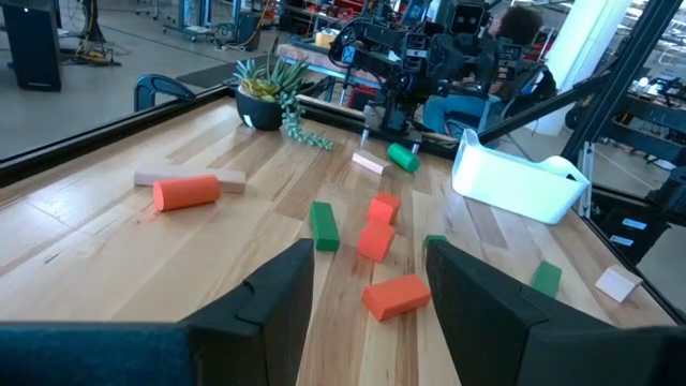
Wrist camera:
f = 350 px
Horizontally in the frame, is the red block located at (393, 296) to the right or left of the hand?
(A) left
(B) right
(B)
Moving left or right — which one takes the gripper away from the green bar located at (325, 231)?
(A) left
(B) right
(B)
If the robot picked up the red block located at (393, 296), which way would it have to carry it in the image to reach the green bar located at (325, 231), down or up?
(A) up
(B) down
(A)
